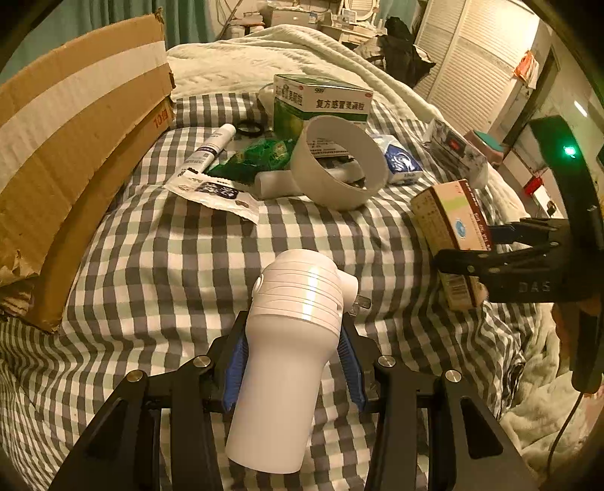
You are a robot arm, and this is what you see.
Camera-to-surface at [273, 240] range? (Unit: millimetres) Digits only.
141

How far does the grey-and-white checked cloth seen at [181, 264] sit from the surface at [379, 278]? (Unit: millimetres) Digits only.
134

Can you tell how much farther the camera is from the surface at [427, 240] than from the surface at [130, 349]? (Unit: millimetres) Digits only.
58

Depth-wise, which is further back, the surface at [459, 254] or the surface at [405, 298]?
surface at [405, 298]

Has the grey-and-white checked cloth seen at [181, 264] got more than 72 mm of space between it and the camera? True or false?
True

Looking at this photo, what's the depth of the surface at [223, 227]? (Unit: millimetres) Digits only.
142

